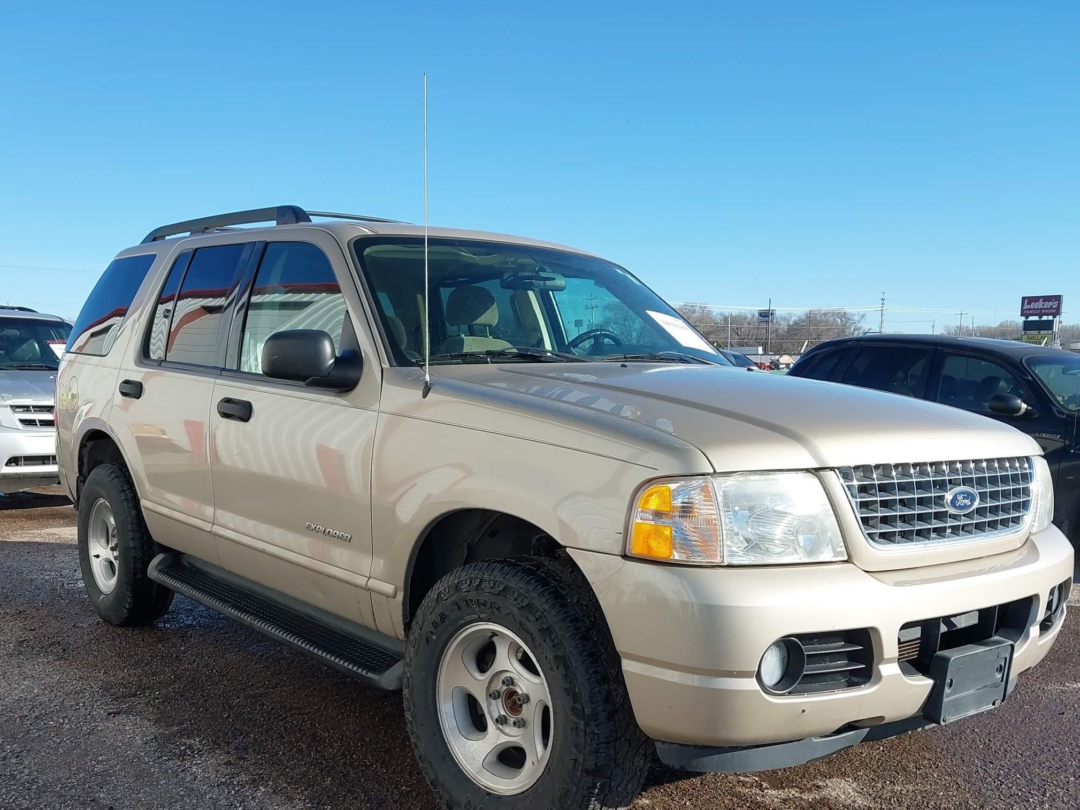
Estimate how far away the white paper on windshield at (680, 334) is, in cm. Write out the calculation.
Opposite edges: (647, 310), (714, 353)
Physical span ≈ 35.0 cm
Apparent span = √((714 − 647)² + (353 − 310)²) = 80 px
Focal length ≈ 1070 px
Depth = focal length × physical span / apparent span = 1070 × 35.0 / 80 = 468.1 cm
